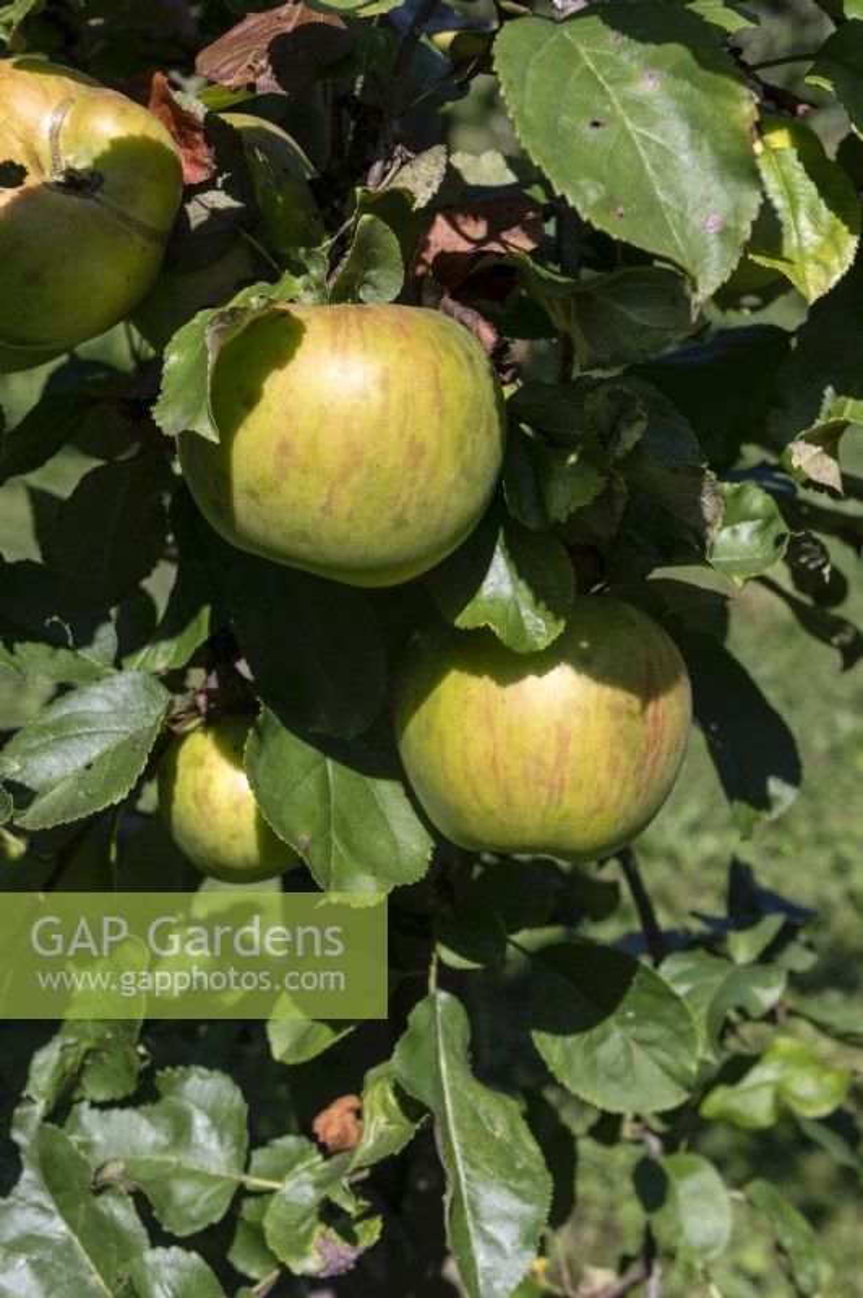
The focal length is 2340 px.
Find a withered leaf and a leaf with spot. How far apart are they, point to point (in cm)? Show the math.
Withered leaf: at (476, 236), depth ≈ 57.7 cm
Leaf with spot: at (336, 810), depth ≈ 60.9 cm
Offset across the image ≈ 14.8 cm
Depth offset = 60.9 - 57.7 = 3.2 cm
Distance = √(offset across the image² + depth offset²) = √(14.8² + 3.2²) = 15.1 cm
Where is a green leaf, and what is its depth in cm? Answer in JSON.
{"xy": [742, 734], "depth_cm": 73.3}
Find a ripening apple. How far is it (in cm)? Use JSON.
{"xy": [349, 442], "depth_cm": 52.9}
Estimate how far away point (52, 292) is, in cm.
53.8
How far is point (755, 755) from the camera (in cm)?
73.4
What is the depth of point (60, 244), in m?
0.535
